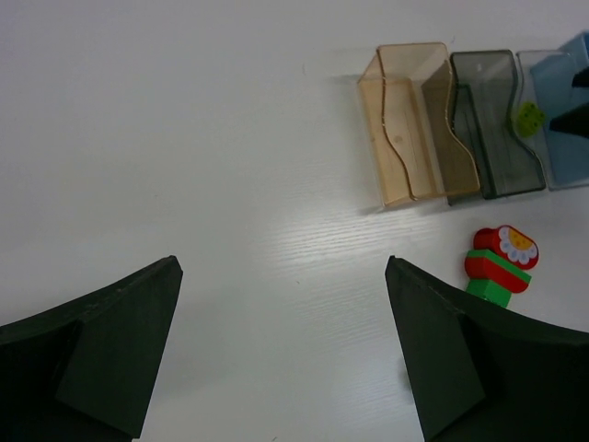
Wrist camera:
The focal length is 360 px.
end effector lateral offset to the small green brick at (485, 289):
209 millimeters to the right
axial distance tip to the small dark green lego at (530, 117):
296 millimeters
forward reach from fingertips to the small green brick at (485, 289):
108 millimeters
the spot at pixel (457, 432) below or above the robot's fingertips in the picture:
below
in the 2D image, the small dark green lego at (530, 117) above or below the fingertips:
above
